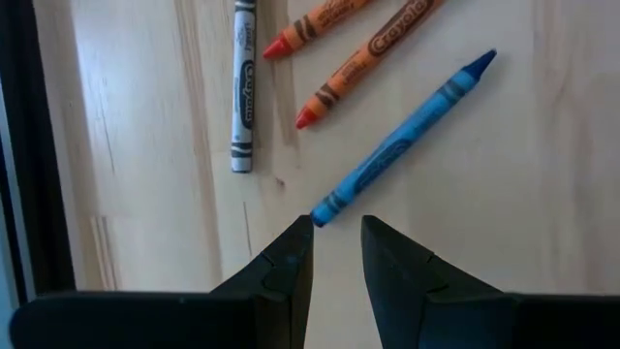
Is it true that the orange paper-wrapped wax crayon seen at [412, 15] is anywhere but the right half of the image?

no

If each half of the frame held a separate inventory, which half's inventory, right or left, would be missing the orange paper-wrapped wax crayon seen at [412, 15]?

left

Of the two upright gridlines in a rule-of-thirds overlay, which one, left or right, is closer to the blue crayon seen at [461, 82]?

right

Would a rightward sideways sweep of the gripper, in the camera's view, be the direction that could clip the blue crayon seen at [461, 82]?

yes

